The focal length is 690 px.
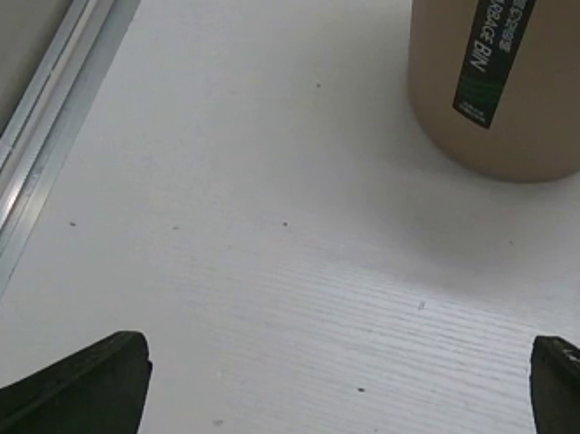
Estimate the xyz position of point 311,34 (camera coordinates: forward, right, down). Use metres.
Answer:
(0.522, 0.017, -0.135)

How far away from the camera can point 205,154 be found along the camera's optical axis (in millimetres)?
482

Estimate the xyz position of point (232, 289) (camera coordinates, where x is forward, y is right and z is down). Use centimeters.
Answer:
(43.9, -3.6, 4.6)

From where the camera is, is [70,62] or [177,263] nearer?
[177,263]

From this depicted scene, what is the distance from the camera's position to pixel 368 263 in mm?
442

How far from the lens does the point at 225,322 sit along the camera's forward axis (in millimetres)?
430

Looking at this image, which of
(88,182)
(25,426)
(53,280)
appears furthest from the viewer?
(88,182)

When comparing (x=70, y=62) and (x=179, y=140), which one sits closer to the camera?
(x=179, y=140)

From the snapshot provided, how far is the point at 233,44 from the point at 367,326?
0.768ft

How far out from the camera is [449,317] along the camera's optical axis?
1.391 ft

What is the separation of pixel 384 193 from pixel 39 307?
0.23 m

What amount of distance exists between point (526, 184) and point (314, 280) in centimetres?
16.0

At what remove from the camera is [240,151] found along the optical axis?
18.98 inches

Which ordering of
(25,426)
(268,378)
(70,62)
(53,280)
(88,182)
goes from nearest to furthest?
(25,426) < (268,378) < (53,280) < (88,182) < (70,62)

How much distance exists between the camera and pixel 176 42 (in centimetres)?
52.4

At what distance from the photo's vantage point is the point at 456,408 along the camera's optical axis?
39.9 cm

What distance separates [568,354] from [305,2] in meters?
0.46

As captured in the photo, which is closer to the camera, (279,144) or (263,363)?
(263,363)

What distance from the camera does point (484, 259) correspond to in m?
0.44

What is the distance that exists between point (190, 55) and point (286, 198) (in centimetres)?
13.7

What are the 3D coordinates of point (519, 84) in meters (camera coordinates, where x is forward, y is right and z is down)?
(0.363, 0.123, -0.071)

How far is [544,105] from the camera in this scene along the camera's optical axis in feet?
1.23

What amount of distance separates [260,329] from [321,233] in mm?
75
